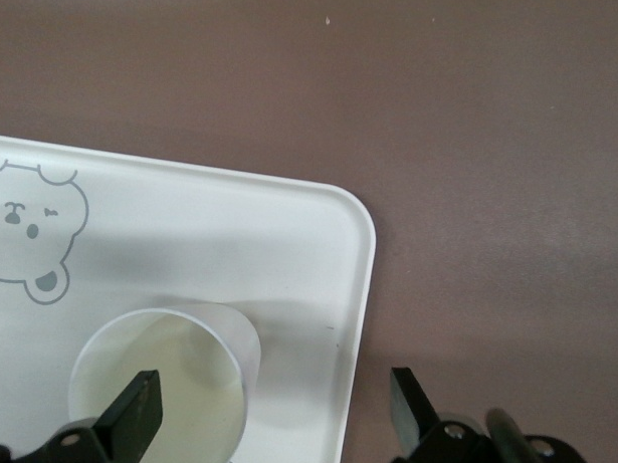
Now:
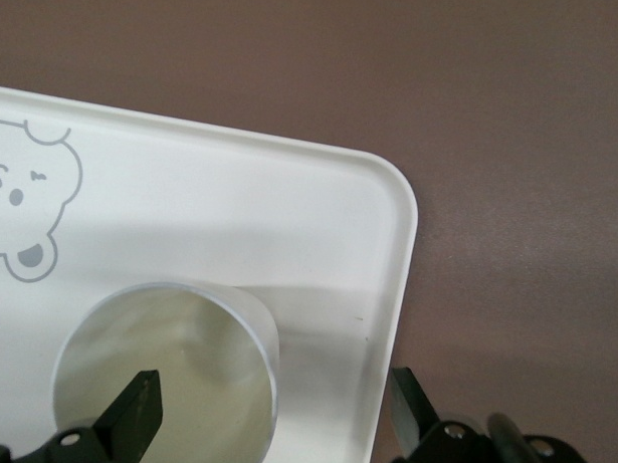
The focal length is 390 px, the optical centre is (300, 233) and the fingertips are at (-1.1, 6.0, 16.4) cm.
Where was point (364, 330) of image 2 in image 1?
[335, 338]
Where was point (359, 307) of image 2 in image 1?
[329, 318]
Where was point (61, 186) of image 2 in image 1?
[71, 220]
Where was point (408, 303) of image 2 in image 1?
[370, 313]
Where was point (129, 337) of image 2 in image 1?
[132, 350]
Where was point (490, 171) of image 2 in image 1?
[441, 195]
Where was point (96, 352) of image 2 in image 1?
[107, 362]
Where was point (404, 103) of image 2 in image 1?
[363, 139]
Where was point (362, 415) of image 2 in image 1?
[335, 410]
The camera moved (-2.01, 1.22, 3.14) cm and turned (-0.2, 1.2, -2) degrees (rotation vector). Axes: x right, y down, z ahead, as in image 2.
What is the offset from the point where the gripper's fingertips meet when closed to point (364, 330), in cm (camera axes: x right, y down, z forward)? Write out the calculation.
Match in image 1: (335, 338)
Lens distortion: small
Without the rotation = (335, 338) rotated by (0.2, -1.2, 2) degrees = (323, 337)
Disparity in x = 323 - 364 = -41 px
Pixels from centre = 323 - 300 = 23 px
Depth = (focal length × move right - pixels from centre × move ahead) / disparity = (390 × (-2.01) - 23 × 3.14) / (-41) = (-783.9 - 72.22) / (-41) = -856.12 / (-41) = 20.9 cm
Right of the camera = (x - centre x) × depth / focal length = (364 - 300) × 20.9 / 390 = 3.4 cm
Down from the camera = (y - centre y) × depth / focal length = (330 - 233) × 20.9 / 390 = 5.2 cm
From the fingertips = (right, down, depth) - fingertips = (3.4, 5.2, 20.9) - (-1.1, 6.0, 16.4) = (4.5, -0.8, 4.5) cm
Between the fingers? no
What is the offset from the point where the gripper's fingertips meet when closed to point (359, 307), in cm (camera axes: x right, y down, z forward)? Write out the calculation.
Match in image 1: (329, 318)
Lens distortion: small
Without the rotation = (329, 318) rotated by (0.2, -1.2, 2) degrees = (318, 317)
Disparity in x = 318 - 359 = -41 px
Pixels from centre = 318 - 300 = 18 px
Depth = (focal length × move right - pixels from centre × move ahead) / disparity = (390 × (-2.01) - 18 × 3.14) / (-41) = (-783.9 - 56.52) / (-41) = -840.42 / (-41) = 20.5 cm
Right of the camera = (x - centre x) × depth / focal length = (359 - 300) × 20.5 / 390 = 3.1 cm
Down from the camera = (y - centre y) × depth / focal length = (307 - 233) × 20.5 / 390 = 3.9 cm
From the fingertips = (right, down, depth) - fingertips = (3.1, 3.9, 20.5) - (-1.1, 6.0, 16.4) = (4.2, -2.1, 4.1) cm
Between the fingers? no
